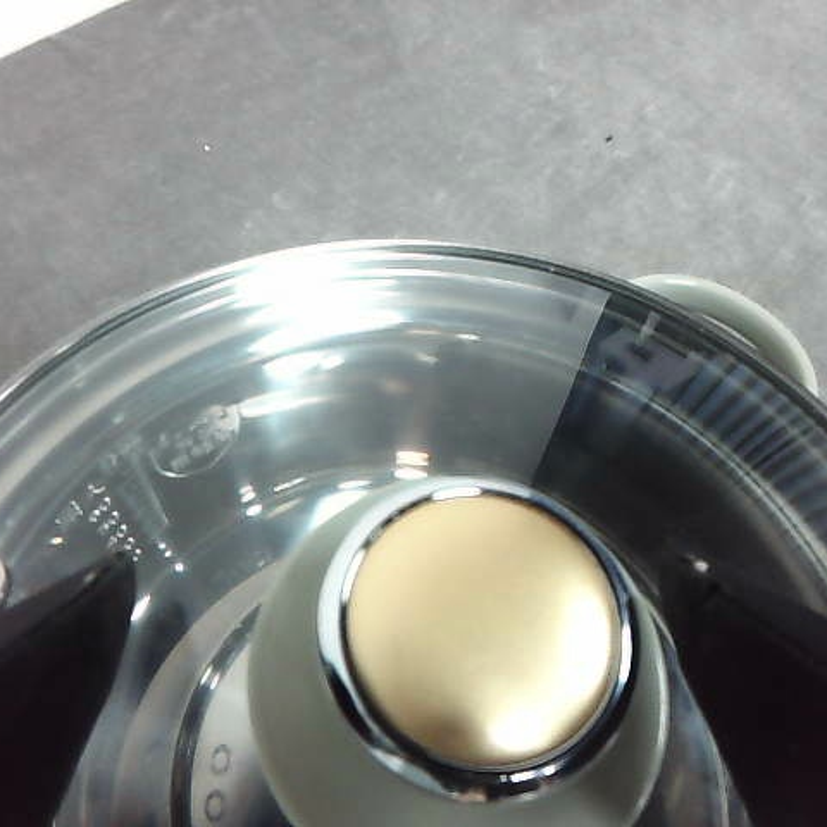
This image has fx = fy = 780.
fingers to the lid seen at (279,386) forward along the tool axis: 9.0 cm
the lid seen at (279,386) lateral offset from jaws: 3.3 cm to the left
